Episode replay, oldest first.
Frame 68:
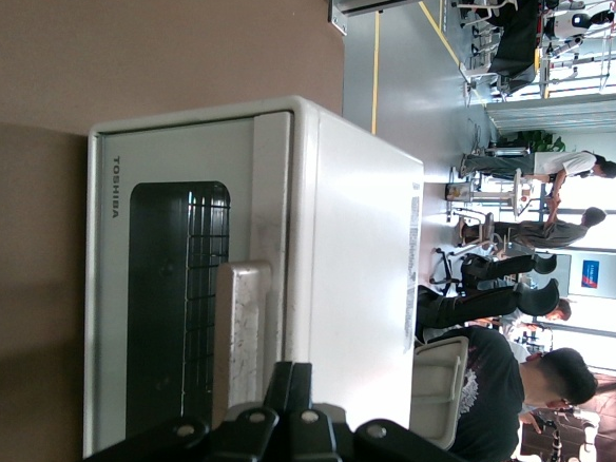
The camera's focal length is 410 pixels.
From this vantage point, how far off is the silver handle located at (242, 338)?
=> Roughly 18.7 centimeters from the viewpoint.
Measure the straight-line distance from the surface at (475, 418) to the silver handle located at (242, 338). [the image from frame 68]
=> About 136.3 centimeters.
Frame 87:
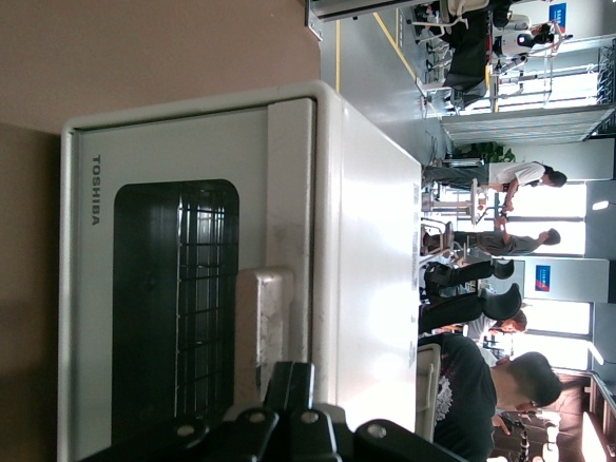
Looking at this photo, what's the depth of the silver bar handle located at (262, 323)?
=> Roughly 15.7 centimeters.
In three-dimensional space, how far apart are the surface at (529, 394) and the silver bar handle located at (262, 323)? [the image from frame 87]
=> approx 147.3 centimeters
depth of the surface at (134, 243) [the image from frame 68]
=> I'd say 27.6 centimeters.
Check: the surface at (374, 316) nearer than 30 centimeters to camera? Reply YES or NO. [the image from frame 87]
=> YES.
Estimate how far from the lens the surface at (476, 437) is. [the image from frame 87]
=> It's about 127.5 centimeters away.
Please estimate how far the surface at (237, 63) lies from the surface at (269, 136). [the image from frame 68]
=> It's about 29.0 centimeters.
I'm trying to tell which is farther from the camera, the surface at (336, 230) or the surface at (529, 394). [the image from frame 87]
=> The surface at (529, 394) is further.
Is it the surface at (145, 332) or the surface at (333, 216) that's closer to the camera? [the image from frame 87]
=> Looks like the surface at (333, 216).
